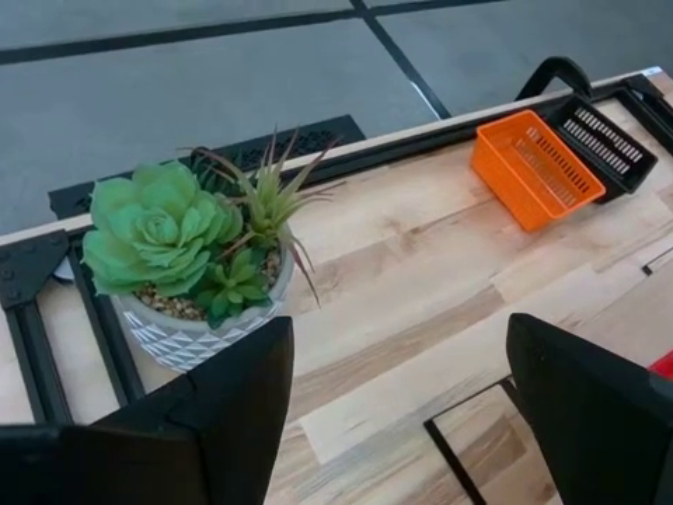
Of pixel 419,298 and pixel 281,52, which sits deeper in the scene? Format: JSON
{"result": "pixel 281,52"}
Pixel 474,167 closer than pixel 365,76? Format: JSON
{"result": true}
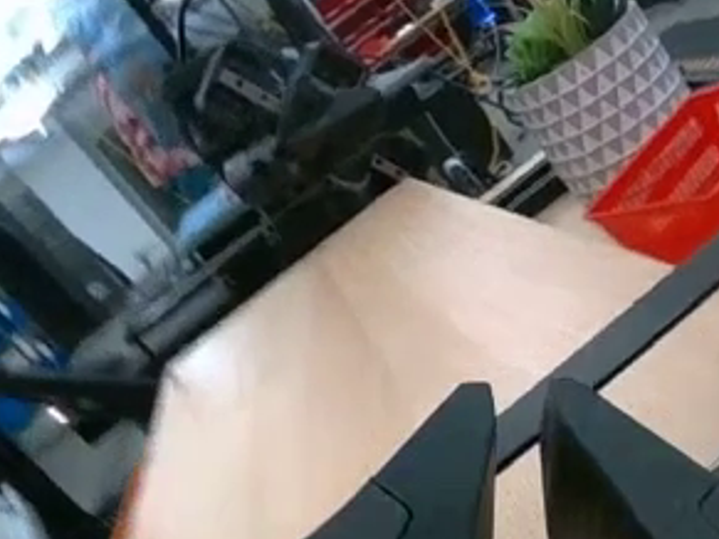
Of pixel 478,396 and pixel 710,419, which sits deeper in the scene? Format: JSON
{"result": "pixel 710,419"}
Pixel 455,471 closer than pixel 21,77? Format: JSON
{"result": true}
